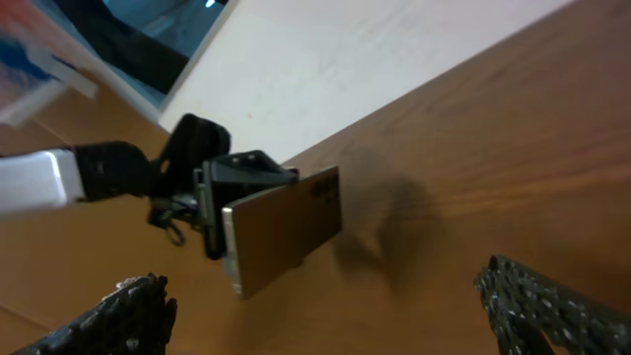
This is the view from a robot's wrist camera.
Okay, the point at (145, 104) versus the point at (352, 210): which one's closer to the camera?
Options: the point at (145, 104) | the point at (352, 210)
the point at (352, 210)
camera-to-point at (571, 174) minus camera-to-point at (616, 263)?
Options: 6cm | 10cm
6cm
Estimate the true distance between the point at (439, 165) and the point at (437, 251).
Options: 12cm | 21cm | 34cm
12cm
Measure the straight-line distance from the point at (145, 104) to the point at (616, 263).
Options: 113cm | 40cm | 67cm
113cm
